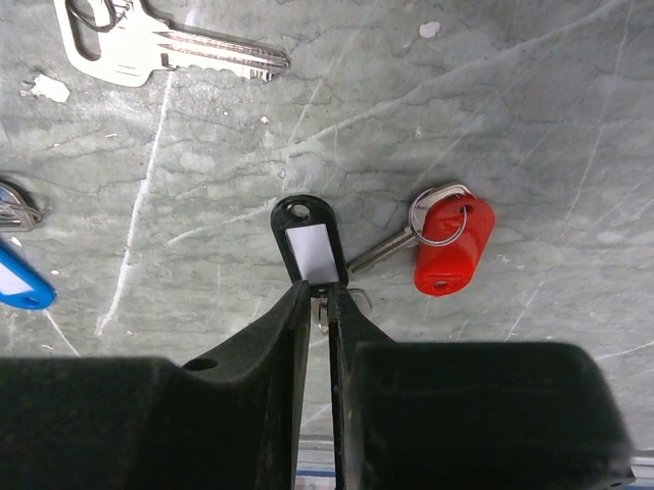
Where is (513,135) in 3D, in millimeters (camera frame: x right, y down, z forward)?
(51, -31, 114)

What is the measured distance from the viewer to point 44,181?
0.410ft

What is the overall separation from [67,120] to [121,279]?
0.07 m

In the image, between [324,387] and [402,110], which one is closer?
[402,110]

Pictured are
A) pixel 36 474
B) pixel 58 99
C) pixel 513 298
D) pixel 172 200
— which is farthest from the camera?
pixel 513 298

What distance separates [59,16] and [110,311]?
12.0 cm

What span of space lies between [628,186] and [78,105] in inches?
6.52

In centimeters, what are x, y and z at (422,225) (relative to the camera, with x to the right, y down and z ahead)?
(3.0, -0.6, 13.6)

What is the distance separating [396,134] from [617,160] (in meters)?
0.07

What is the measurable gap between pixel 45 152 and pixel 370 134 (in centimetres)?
9.6

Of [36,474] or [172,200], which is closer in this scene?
[36,474]

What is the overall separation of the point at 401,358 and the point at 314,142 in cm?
8.7

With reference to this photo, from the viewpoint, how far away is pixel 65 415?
0.103ft

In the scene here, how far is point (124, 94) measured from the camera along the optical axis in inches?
4.16

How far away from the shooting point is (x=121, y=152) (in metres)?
0.12

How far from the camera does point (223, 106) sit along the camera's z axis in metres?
0.11

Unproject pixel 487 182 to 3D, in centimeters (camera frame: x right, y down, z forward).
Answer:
(4.8, -1.9, 12.6)

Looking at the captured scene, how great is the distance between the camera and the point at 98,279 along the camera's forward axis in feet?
0.52

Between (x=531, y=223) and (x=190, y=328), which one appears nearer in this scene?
(x=531, y=223)

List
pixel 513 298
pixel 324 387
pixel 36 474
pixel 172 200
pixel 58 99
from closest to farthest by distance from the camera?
pixel 36 474 → pixel 58 99 → pixel 172 200 → pixel 513 298 → pixel 324 387

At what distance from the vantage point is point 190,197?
5.09 inches

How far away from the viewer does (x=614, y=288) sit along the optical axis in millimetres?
161

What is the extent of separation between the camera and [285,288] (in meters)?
0.16
